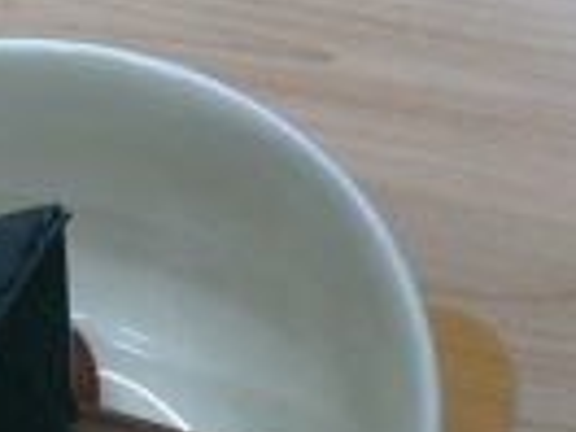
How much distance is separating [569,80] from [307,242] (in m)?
0.144

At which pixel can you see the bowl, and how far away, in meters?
[220, 154], 0.152 meters

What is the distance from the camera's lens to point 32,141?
0.524ft

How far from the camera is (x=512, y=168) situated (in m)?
0.238

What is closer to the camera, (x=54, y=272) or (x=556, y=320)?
(x=54, y=272)

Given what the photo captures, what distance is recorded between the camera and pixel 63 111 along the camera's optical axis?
6.18 inches

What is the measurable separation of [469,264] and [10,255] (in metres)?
0.147

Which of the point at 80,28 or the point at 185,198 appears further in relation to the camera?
the point at 80,28

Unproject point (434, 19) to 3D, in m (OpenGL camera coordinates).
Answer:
(0.042, 0.057, -0.274)

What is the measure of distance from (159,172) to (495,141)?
11.3 cm

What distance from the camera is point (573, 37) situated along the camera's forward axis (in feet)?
0.895

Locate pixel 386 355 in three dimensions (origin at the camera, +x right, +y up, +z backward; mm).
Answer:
(13, -19, -128)

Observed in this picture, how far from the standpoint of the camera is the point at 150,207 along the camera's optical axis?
0.163 m

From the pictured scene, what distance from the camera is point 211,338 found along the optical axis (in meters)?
0.166

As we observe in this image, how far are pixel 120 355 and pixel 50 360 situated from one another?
0.089 m

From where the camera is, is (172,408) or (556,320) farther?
(556,320)

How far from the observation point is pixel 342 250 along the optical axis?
0.453ft

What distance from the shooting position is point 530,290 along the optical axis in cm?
21.4
